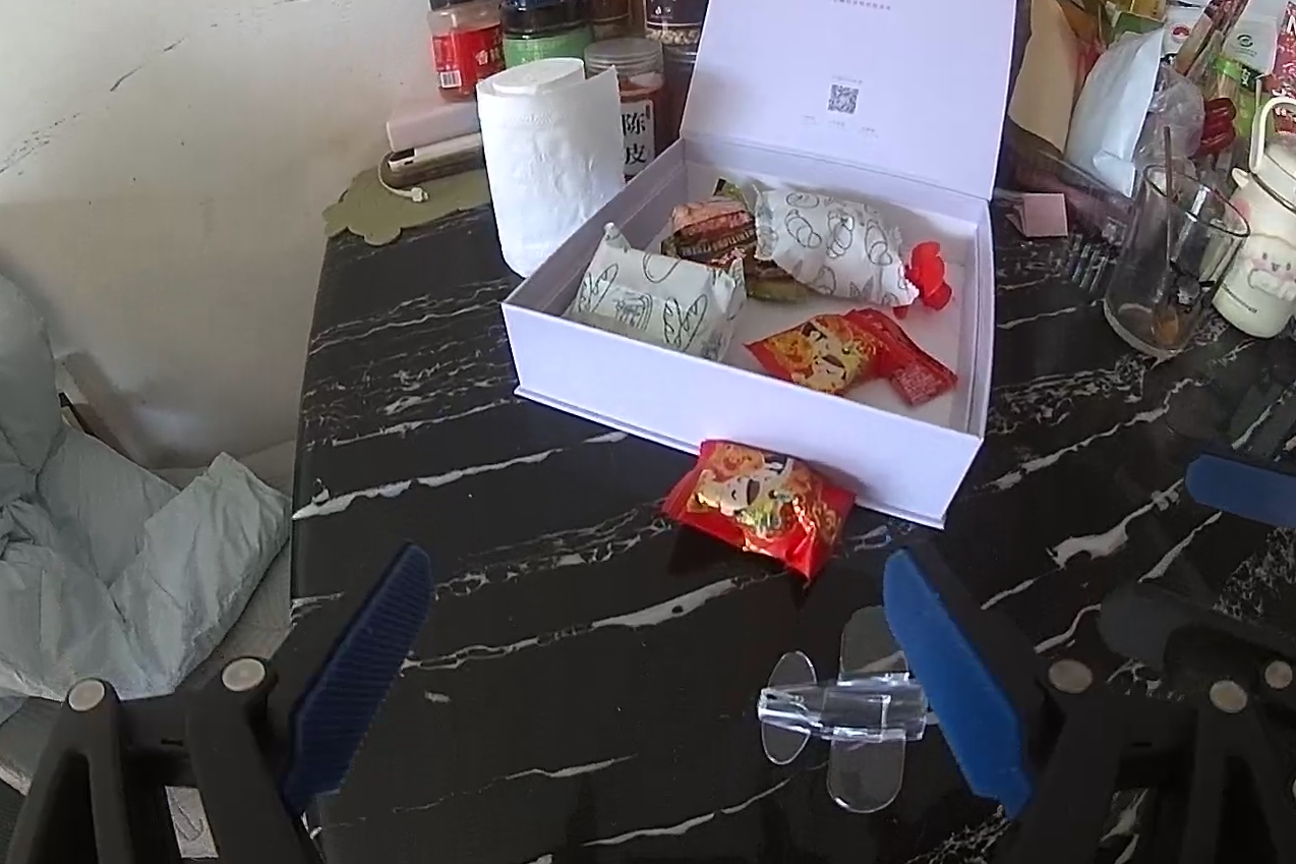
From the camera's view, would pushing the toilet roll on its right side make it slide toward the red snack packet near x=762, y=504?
no
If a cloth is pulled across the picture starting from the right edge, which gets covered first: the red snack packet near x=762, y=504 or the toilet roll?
the red snack packet
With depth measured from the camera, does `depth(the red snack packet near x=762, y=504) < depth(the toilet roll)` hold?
yes
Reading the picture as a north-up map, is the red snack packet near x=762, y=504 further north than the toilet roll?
no
